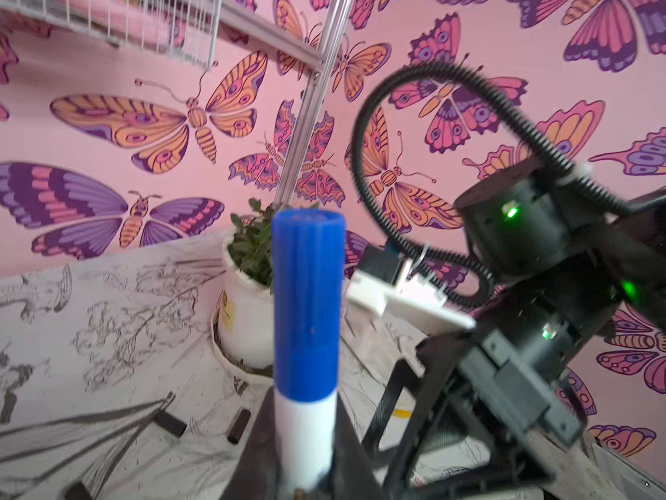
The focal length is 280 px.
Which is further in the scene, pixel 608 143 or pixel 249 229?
pixel 608 143

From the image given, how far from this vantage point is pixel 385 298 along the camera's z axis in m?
0.212

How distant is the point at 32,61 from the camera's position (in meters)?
0.282

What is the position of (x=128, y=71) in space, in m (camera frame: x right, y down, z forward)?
(-0.294, -0.240, 0.366)

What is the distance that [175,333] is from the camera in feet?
1.259

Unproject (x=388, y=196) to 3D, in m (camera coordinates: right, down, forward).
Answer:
(0.122, -0.117, 0.664)

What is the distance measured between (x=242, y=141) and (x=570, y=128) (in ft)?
1.935

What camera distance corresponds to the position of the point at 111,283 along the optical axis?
0.400m

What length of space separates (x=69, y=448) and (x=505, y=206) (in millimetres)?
414

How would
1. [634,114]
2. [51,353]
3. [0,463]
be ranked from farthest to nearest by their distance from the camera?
1. [634,114]
2. [51,353]
3. [0,463]

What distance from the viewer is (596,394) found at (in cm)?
56.3

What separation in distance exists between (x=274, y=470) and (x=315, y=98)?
28.87 inches

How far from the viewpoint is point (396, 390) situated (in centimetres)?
23.4

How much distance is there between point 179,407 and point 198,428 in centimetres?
3.3

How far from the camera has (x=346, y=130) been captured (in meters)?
0.682

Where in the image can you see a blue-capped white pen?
(305, 436)

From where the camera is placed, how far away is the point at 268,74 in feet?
1.866

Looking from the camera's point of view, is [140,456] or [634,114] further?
[634,114]
